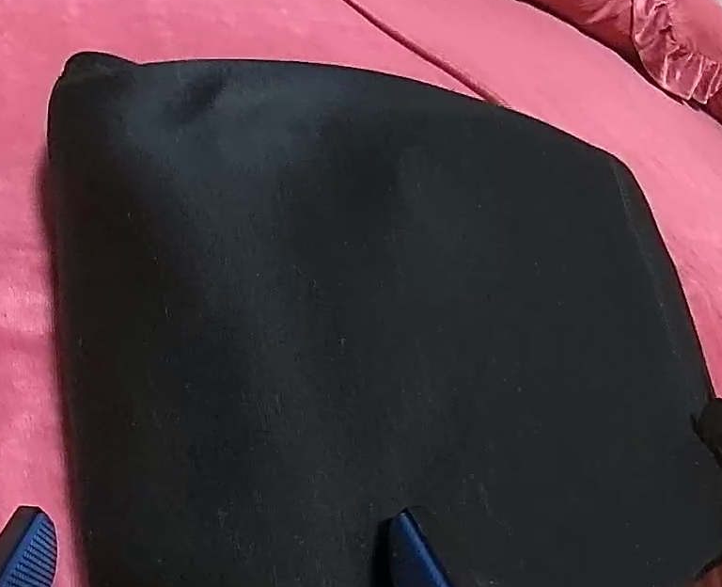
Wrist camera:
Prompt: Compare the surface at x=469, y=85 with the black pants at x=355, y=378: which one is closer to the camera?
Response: black pants at x=355, y=378

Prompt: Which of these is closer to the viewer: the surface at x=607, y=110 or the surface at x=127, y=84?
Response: surface at x=127, y=84

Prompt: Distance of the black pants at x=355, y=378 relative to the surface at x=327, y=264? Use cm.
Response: 3

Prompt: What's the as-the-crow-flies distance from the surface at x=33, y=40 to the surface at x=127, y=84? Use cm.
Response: 15

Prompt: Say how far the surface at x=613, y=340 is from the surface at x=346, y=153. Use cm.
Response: 11

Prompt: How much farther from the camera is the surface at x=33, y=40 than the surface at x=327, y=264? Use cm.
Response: 11

